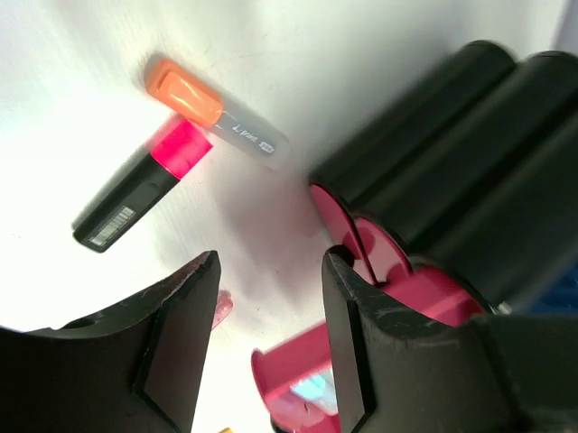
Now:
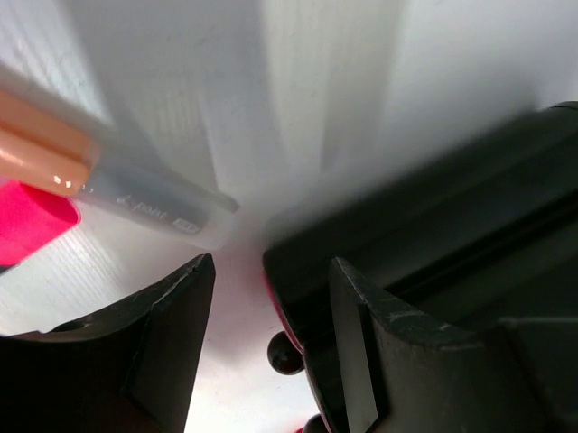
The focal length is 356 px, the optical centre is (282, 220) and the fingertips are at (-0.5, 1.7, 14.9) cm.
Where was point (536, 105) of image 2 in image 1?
[449, 51]
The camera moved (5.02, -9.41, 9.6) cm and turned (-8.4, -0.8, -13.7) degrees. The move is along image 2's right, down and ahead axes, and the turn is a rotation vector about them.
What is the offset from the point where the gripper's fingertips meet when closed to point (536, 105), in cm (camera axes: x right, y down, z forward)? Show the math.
Match in image 1: (449, 51)
Lens distortion: small
With the camera's turn undone = (449, 51) rotated by (8.4, 0.8, 13.7) degrees = (513, 31)
Disparity in y = 31 - 105 = -74 px
Pixels from centre = 31 - 220 = -189 px
Depth = (focal length * move down - pixels from centre * move ahead) / disparity = (356 * (-9.41) - (-189) * 9.6) / (-74) = (-3349.96 - (-1814.4)) / (-74) = -1535.56 / (-74) = 20.8 cm
Right of the camera: about 15.1 cm
Down from the camera: about -6.8 cm
Offset = (right, down, depth) - fingertips = (15.1, -6.8, 20.8) - (-0.5, 1.7, 14.9) = (15.6, -8.5, 5.9) cm
If I closed now, would that point be between the fingertips? no
